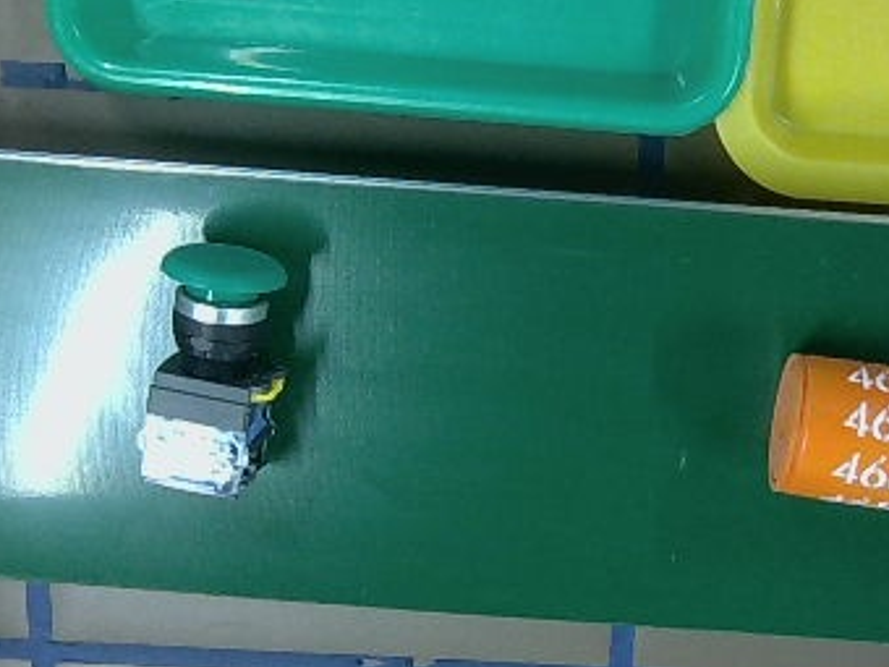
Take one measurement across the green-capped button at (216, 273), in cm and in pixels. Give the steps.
Physical size ≈ 4.0 cm
Edges: (162, 267), (284, 282)
Size in pixels = √((284 − 162)² + (282 − 267)²) = 123 px
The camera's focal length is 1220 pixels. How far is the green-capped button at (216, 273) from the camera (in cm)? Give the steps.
Depth = focal length × physical size ÷ size in pixels = 1220 × 4.0 ÷ 123 = 39.7 cm
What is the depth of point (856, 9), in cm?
45.1
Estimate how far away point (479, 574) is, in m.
0.43
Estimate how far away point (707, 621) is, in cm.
43.2
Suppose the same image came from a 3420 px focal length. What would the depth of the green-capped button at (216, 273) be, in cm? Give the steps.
Depth = focal length × physical size ÷ size in pixels = 3420 × 4.0 ÷ 123 = 111.2 cm
